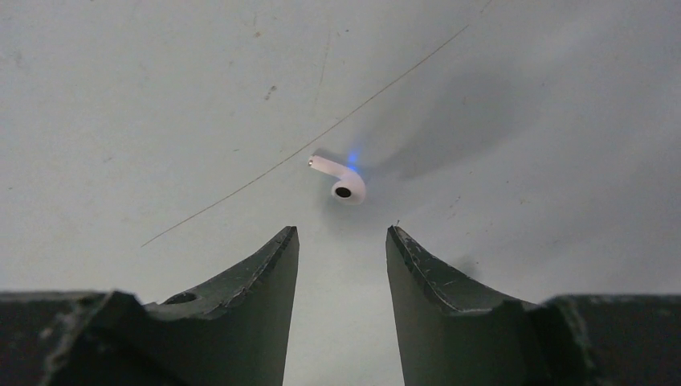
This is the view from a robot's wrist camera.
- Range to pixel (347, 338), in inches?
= 7.0
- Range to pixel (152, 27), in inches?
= 6.0
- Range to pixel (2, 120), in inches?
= 5.9
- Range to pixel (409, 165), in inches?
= 6.8
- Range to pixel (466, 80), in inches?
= 6.7
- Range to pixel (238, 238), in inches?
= 6.5
